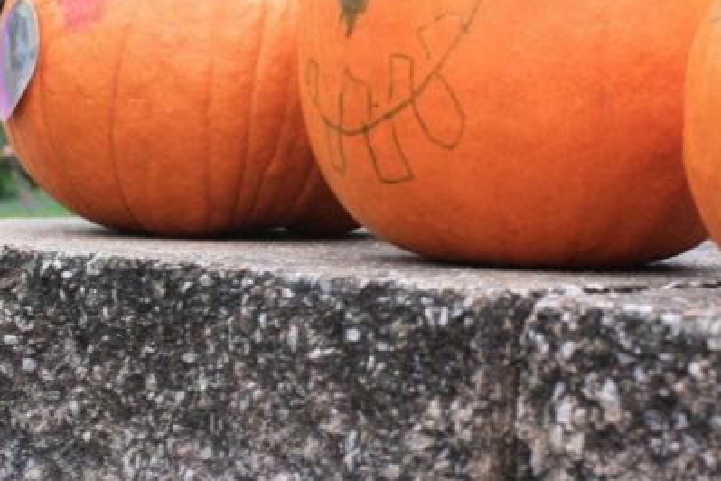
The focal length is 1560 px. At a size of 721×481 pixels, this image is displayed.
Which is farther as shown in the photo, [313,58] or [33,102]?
[33,102]

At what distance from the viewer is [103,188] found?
220 centimetres

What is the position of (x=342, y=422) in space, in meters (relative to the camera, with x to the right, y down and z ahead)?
(-0.02, 0.18, 1.54)

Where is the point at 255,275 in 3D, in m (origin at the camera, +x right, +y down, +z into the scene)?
(-0.11, 0.04, 1.64)

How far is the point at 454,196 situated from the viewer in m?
1.70

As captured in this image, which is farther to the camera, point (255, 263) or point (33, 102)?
point (33, 102)

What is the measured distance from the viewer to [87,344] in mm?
1794

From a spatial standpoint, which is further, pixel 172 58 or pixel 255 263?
pixel 172 58

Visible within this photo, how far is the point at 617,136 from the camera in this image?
1.66 metres

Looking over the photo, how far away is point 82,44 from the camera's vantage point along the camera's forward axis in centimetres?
214

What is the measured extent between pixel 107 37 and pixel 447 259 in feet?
2.06

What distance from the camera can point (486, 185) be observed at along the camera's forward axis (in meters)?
1.68

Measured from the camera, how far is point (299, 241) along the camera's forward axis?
2.18m

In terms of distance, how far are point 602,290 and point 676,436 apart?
23cm

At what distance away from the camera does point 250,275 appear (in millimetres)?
1640

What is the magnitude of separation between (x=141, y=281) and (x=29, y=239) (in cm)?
38

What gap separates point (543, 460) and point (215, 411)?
414 millimetres

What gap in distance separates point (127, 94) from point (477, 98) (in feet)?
2.06

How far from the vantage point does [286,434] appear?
159cm

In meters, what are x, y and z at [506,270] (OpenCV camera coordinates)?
(0.16, 0.03, 1.72)

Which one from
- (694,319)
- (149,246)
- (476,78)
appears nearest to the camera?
(694,319)

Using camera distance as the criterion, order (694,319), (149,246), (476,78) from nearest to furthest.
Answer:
1. (694,319)
2. (476,78)
3. (149,246)

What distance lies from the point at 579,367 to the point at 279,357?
1.19 feet
